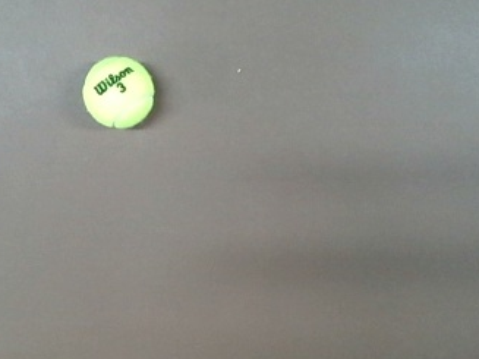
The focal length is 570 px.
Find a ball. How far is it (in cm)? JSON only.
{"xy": [117, 84], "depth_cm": 52.6}
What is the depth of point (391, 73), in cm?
57.7
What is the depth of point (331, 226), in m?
0.612
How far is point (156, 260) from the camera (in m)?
0.622
